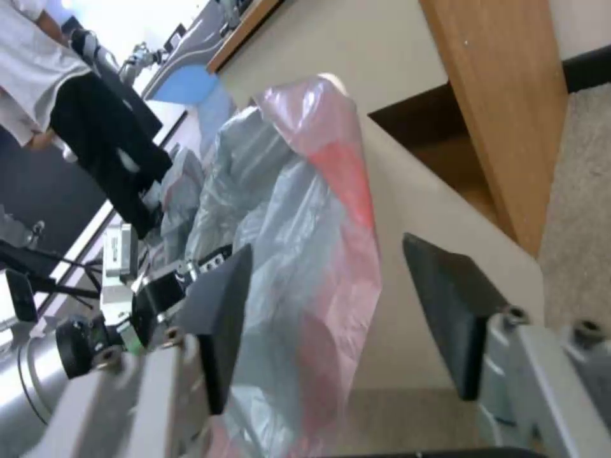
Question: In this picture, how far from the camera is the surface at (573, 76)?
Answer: 0.552 metres

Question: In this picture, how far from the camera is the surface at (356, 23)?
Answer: 0.385 metres

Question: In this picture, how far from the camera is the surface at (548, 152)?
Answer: 0.503 metres

